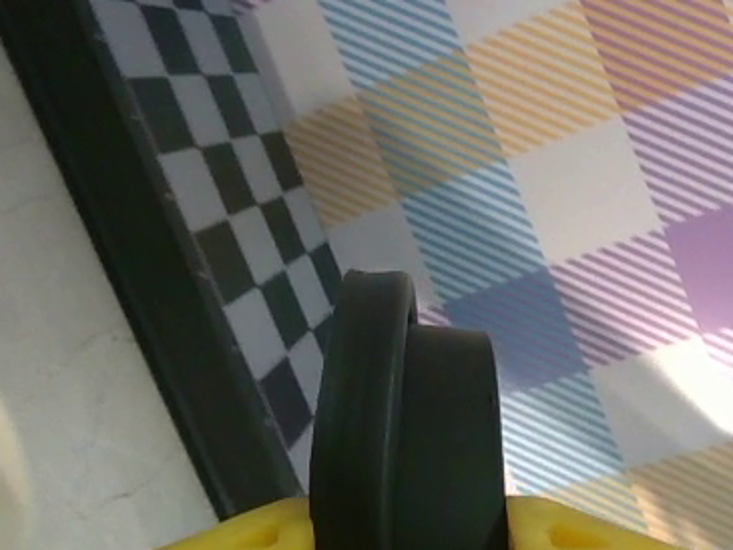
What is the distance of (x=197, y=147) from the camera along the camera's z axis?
0.41 metres

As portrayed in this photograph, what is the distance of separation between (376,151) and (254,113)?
132 millimetres

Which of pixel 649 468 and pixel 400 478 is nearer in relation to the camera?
pixel 400 478

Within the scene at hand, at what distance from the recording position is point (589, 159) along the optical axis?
1.836 ft

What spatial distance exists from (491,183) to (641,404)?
0.20 m

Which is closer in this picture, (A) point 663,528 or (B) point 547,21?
(B) point 547,21

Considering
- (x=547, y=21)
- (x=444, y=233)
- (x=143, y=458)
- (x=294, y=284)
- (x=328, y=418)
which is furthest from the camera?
(x=444, y=233)

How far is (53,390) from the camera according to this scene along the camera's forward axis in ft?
1.07

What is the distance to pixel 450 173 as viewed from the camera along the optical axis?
1.928 ft

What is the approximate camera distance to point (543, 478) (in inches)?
24.86

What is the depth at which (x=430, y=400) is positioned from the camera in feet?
0.30

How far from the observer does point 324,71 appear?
59.2 centimetres

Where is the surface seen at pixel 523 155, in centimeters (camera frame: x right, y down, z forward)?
(11.5, -8.8, 57.1)

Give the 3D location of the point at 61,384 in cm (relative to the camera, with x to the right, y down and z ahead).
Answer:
(-12.5, 4.5, 33.2)

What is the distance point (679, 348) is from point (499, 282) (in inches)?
5.63

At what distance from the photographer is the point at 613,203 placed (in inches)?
22.19

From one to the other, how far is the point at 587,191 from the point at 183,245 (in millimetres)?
317

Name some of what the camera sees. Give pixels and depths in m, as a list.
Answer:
- lid (400,442): 0.088 m
